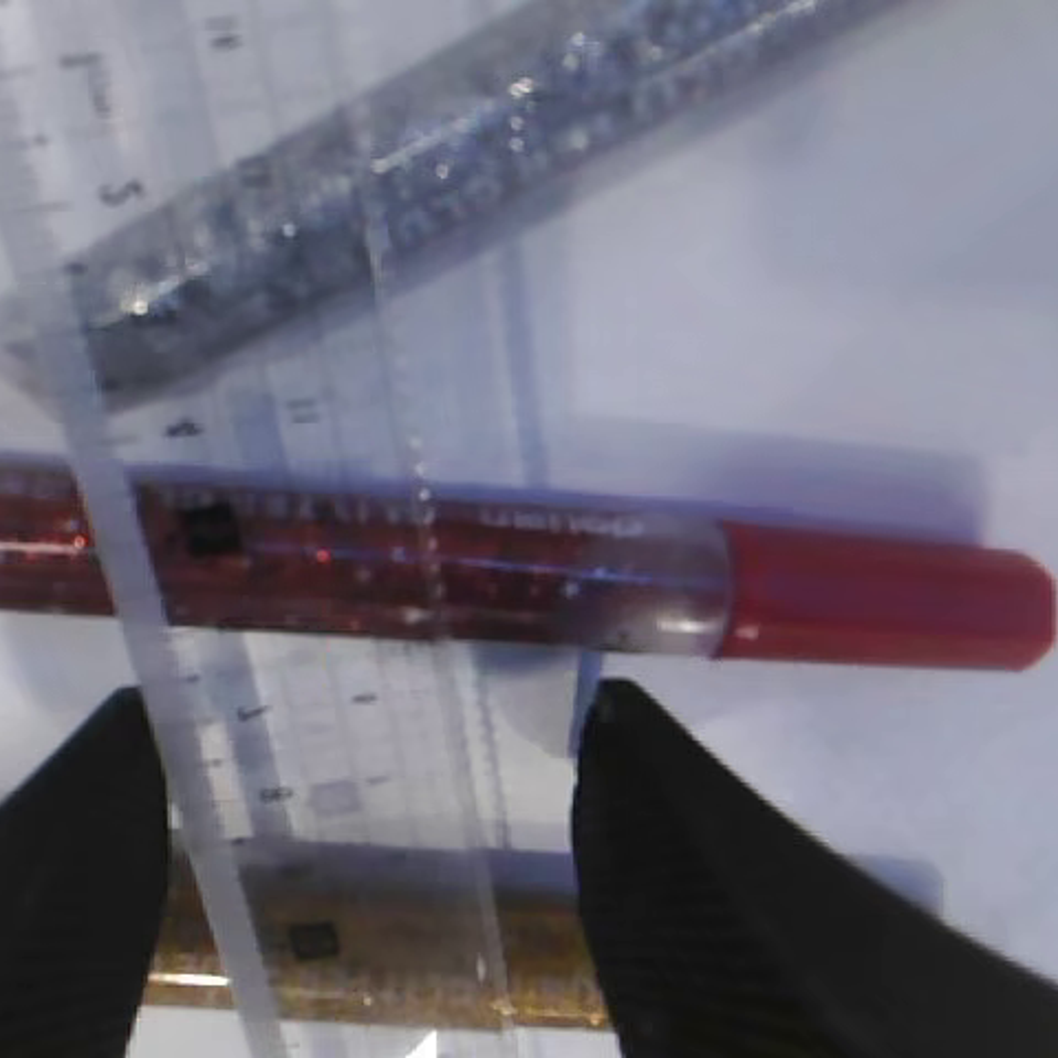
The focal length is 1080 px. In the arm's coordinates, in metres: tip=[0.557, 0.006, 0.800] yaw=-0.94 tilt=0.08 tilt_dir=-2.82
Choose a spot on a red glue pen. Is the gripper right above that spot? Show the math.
Red glue pen: pixel (858, 598)
Spot straight below the gripper: (364, 712)
Error right in the image: about 0.048 m
Error up in the image: about 0.020 m
Image right, in the arm's axes = (cos(yaw), sin(yaw)) = (cos(-0.94), sin(-0.94)) = (0.590, -0.808)
Image up, in the arm's axes = (-sin(yaw), cos(yaw)) = (0.808, 0.590)
Move = error right * image right + error up * image up = 0.048 * (0.590, -0.808) + 0.020 * (0.808, 0.590) = (0.044, -0.027) m
Target = tip + move = (0.557, 0.006) + (0.044, -0.027) = (0.601, -0.021) m
Distance to move = sqrt(0.044^2 + (-0.027)^2) = 0.052 m
Lined up (within 0.02 m)? 0.052 >= 0.02, so no
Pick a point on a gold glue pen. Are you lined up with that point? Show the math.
Gold glue pen: pixel (349, 957)
Spot straight below the gripper: (364, 712)
Error right in the image: about -0.001 m
Error up in the image: about -0.027 m
Image right, in the arm's axes = (cos(yaw), sin(yaw)) = (cos(-0.94), sin(-0.94)) = (0.590, -0.808)
Image up, in the arm's axes = (-sin(yaw), cos(yaw)) = (0.808, 0.590)
Move = error right * image right + error up * image up = -0.001 * (0.590, -0.808) + (-0.027) * (0.808, 0.590) = (-0.022, -0.015) m
Target = tip + move = (0.557, 0.006) + (-0.022, -0.015) = (0.535, -0.009) m
Distance to move = sqrt((-0.022)^2 + (-0.015)^2) = 0.027 m
Lined up (within 0.02 m)? 0.027 >= 0.02, so no
